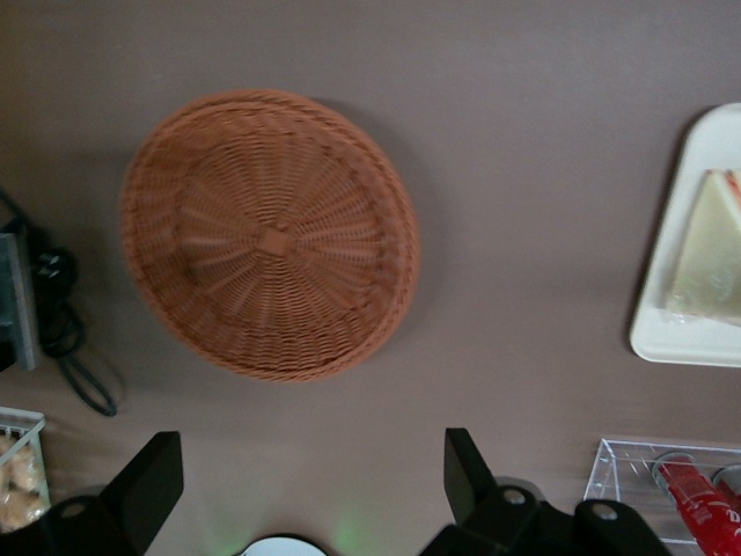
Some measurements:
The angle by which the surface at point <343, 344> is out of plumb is 32 deg.
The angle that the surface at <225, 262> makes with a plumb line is 88 deg.
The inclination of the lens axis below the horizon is 67 deg.
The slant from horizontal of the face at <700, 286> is 29 deg.
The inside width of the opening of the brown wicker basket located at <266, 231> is 273 mm.
